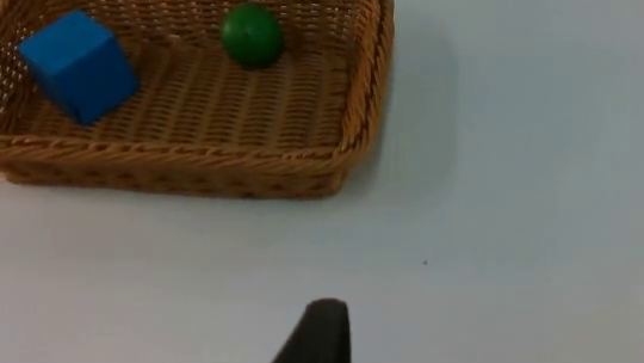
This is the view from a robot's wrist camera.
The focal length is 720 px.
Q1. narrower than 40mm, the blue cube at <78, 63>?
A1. No.

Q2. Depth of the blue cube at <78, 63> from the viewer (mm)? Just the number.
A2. 482

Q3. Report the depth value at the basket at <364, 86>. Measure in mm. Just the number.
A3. 453

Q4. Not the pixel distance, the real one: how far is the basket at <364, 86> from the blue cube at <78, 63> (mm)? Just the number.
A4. 191

